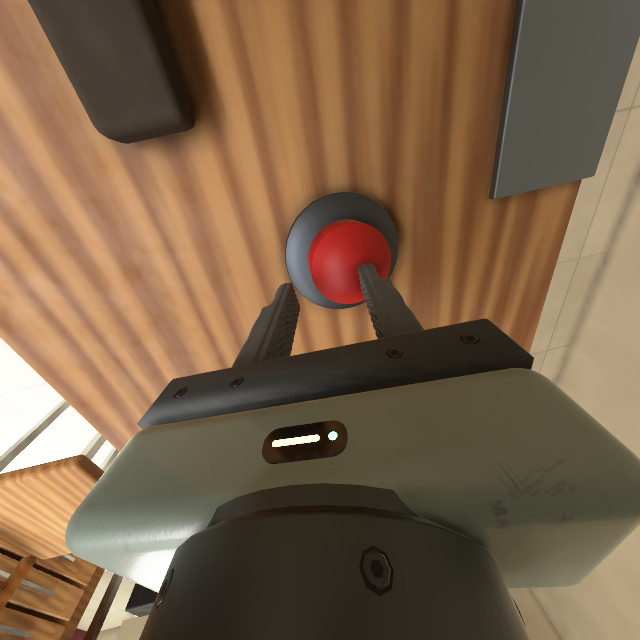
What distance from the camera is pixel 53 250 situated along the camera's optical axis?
20.0cm

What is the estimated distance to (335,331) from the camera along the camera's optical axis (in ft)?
0.90

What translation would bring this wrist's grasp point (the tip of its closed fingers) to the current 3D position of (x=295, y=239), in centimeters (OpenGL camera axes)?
(-2.8, 4.6, -2.2)

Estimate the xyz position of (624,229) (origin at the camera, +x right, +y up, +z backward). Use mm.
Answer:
(1461, 434, -1113)

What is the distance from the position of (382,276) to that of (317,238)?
0.06 meters

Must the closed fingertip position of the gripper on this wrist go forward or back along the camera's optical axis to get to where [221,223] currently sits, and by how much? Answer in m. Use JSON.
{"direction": "forward", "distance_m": 0.022}

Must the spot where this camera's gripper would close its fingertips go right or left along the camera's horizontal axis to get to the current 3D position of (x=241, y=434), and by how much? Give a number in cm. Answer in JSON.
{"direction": "left", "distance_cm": 2.5}

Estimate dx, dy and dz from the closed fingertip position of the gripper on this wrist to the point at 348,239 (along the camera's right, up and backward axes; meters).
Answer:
(0.015, 0.035, 0.011)

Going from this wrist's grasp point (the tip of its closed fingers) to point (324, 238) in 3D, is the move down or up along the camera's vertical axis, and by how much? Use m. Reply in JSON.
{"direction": "up", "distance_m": 0.037}

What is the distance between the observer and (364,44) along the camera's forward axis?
0.17m

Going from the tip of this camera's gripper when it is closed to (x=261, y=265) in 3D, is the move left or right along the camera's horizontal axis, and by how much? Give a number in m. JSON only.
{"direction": "left", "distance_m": 0.063}

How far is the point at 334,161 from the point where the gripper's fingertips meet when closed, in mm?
109

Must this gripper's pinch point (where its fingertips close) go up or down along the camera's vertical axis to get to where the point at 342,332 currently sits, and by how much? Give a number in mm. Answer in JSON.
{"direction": "down", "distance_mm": 40}

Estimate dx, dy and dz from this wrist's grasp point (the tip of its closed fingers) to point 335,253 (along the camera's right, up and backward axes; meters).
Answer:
(0.006, 0.024, 0.010)

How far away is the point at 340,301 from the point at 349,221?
0.07 metres

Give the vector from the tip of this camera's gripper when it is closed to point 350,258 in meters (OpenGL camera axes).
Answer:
(0.016, 0.020, 0.013)

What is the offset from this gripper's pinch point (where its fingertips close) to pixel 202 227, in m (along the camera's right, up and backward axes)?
(-0.110, 0.057, -0.022)

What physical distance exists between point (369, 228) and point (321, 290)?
6.1 centimetres

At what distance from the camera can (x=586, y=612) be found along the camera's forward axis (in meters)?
1.82

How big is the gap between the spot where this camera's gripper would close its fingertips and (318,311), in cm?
7.7
